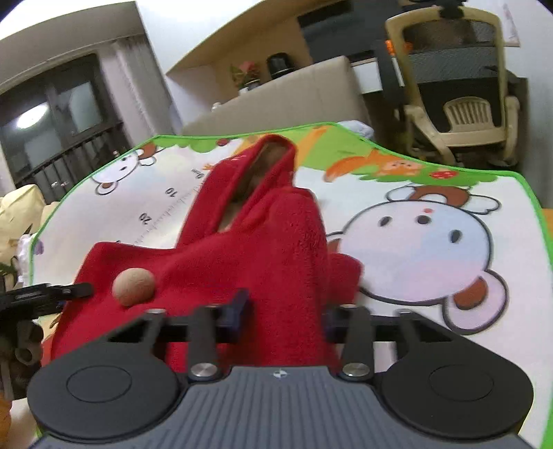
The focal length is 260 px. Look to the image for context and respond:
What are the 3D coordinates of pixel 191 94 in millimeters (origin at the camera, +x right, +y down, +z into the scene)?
(-782, -1218, 1926)

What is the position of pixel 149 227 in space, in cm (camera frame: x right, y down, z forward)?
(-32.5, -1.5, 58.2)

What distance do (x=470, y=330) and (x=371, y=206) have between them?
0.23 m

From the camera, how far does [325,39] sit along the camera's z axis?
1296mm

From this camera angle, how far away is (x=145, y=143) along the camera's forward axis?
0.73 m

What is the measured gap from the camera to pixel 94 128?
76.09 inches

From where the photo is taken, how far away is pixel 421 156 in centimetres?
86.5

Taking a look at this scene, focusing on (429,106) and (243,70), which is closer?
(429,106)

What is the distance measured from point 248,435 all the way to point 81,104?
3.05 metres

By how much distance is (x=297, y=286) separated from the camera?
0.10 m

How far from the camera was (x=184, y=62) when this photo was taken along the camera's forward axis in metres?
1.64

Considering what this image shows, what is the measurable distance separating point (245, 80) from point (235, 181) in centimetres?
159.5

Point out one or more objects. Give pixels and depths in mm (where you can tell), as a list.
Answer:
- beige office chair [460,86]: 636 mm
- round tan pom-pom ball [133,287]: 207 mm
- hood [263,249]

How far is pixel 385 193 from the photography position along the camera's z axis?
13.91 inches

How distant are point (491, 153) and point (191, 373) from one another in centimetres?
107.3

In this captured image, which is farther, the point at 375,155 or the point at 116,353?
the point at 375,155

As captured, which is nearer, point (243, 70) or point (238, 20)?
point (238, 20)

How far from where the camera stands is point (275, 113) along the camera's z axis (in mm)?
1360
